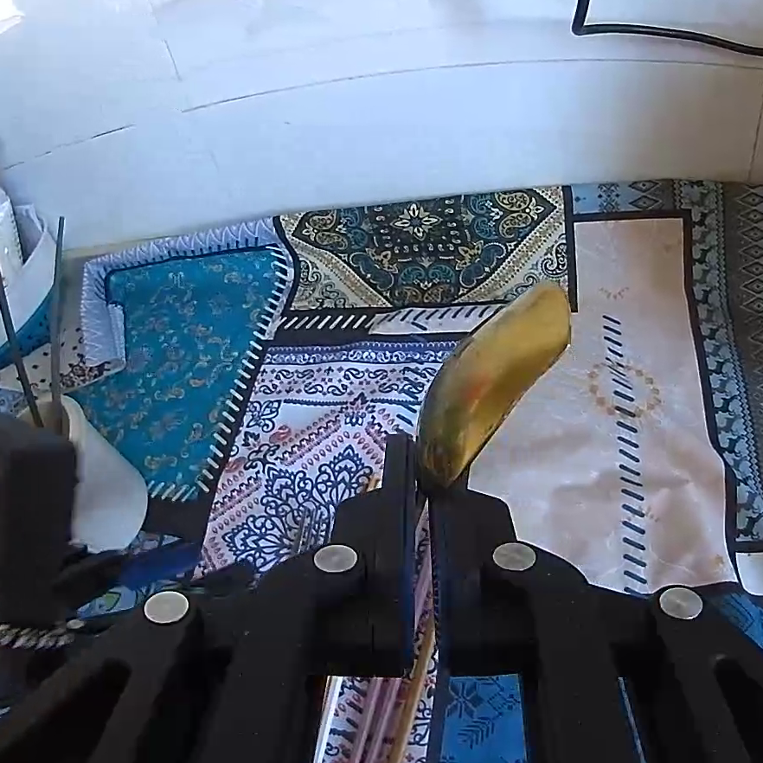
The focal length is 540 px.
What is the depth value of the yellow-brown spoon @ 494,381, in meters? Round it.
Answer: 0.11 meters.
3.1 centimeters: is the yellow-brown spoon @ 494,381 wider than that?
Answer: No.
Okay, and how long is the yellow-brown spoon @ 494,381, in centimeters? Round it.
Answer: 5 centimeters.
